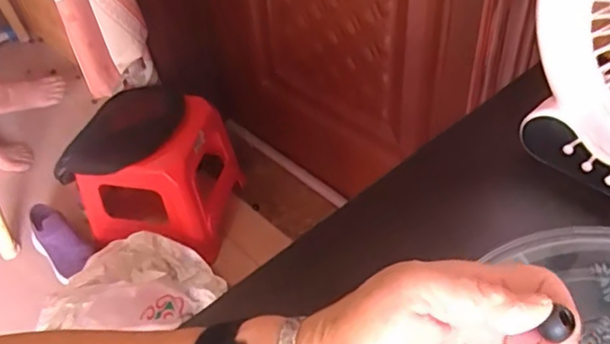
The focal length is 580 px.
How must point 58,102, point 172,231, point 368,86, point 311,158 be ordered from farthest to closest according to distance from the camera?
point 58,102 > point 311,158 > point 172,231 > point 368,86

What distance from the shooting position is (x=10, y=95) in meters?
1.642

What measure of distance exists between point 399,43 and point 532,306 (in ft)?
2.674

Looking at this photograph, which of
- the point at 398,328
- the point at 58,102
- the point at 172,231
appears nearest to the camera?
the point at 398,328

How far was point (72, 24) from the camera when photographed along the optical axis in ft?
3.986

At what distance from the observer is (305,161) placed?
154.1cm

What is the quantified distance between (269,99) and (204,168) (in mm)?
263

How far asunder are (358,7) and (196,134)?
1.453 ft

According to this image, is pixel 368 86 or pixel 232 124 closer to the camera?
pixel 368 86

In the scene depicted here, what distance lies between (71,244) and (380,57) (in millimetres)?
814

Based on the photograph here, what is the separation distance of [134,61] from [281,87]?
362 millimetres

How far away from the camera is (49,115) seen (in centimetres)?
171.0

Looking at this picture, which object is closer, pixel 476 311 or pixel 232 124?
pixel 476 311

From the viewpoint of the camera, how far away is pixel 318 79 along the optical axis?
49.08 inches

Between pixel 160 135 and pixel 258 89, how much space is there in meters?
0.342

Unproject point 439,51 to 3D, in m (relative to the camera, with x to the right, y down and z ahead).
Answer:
(0.222, -0.200, 0.953)

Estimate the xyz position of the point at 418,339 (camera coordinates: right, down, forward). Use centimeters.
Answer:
(4.7, 7.0, 24.0)

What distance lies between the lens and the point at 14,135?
172.6 centimetres

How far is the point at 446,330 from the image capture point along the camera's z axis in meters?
0.248

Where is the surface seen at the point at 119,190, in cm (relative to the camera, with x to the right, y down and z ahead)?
(-41.3, 4.2, 128.3)

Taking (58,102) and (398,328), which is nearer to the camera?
(398,328)

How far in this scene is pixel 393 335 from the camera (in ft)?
0.780

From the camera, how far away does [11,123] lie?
1.696 meters
